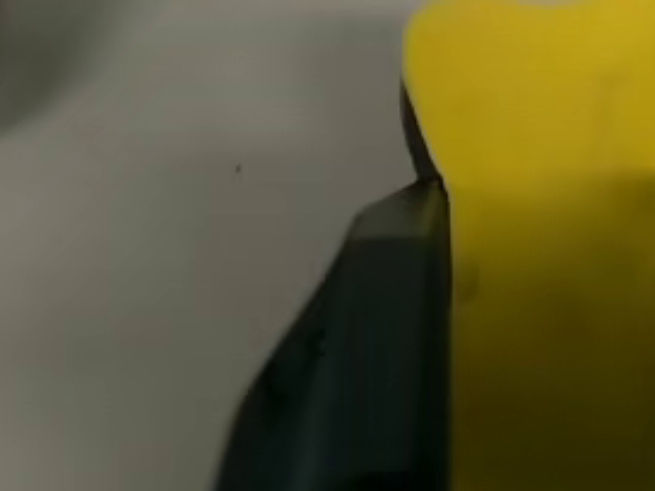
Question: Taking 20 cm as the threshold, is the surface at (x=562, y=379) beyond it from the camera? Reply YES or NO.
Answer: NO.

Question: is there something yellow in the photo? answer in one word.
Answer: yes

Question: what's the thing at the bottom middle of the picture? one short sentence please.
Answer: it's a dark, tapered piece that looks like a gripper finger.

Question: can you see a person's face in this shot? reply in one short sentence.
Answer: no, there's no face in view.

Question: Next, the distance between the point at (x=562, y=249) and the surface at (x=648, y=54). Report lengths in centimetres. Just the number.
Answer: 2.4

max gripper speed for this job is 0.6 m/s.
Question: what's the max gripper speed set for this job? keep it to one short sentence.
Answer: the max gripper speed is 0.6 m/s.

